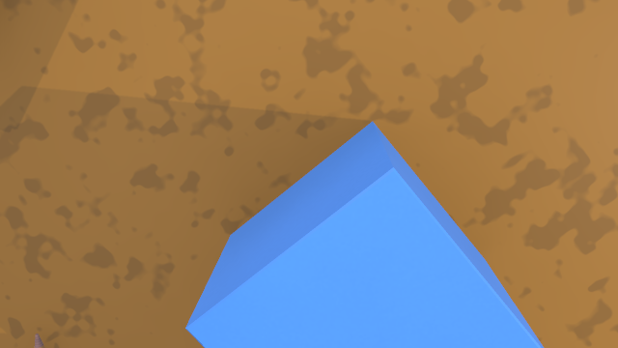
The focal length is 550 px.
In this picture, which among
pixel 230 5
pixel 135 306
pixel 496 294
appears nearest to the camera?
pixel 496 294

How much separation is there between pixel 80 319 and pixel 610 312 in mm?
136

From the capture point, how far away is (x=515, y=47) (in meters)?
0.122

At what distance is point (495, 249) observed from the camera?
13.5cm

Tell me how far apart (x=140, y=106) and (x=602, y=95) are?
10.6cm

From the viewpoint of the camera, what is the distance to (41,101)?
130 mm

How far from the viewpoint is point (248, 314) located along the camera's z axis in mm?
92

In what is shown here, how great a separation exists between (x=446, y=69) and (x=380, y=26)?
18 millimetres

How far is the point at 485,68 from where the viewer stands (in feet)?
0.406

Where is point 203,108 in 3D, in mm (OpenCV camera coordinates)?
(-25, -15, 129)

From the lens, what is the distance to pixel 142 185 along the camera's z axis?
13.4cm

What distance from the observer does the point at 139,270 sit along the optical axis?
140 mm

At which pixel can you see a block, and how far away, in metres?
(355, 267), 0.089 metres

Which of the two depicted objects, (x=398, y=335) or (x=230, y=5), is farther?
(x=230, y=5)

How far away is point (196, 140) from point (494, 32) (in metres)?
0.072

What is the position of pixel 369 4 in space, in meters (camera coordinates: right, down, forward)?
(0.013, -0.037, 0.121)

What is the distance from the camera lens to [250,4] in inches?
4.81

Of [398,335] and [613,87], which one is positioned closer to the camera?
[398,335]
